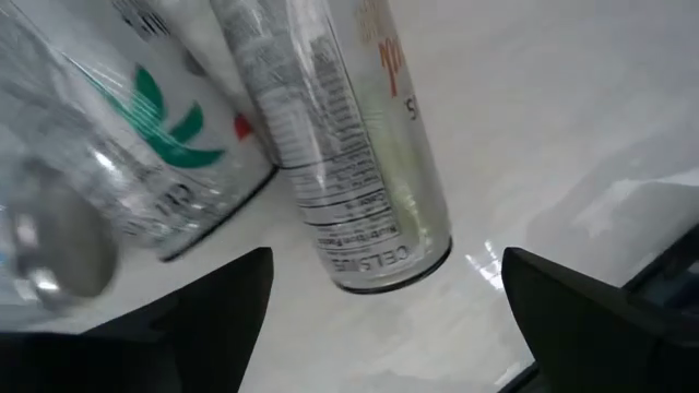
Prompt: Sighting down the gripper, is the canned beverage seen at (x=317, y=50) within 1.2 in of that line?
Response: no

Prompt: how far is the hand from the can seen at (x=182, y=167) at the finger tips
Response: 66 mm

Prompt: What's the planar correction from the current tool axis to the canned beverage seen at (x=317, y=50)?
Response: left 20 mm, up 61 mm

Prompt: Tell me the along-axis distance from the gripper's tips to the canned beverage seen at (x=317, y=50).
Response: 9 mm

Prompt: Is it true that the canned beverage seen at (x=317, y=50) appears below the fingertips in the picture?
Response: no

